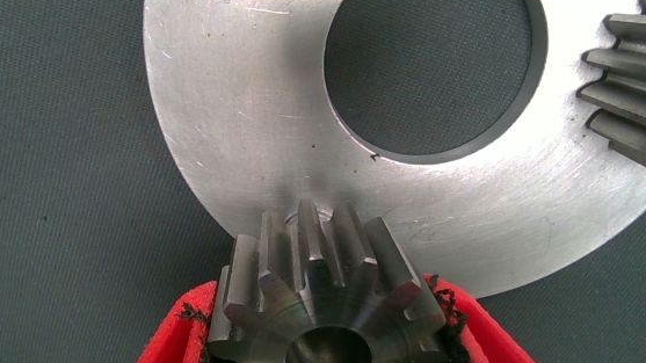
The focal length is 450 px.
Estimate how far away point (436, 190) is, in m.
0.115
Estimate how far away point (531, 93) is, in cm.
10.6
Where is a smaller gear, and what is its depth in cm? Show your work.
Pixel: (321, 341)
Opposite edges: (212, 315), (436, 331)
Size in pixels = √((436 − 212)² + (331 − 315)²) = 225 px
Actual size ≈ 3.9 cm
Depth = focal length × actual size / size in pixels = 450 × 3.9 / 225 = 7.8 cm
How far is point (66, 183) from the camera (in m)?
0.127
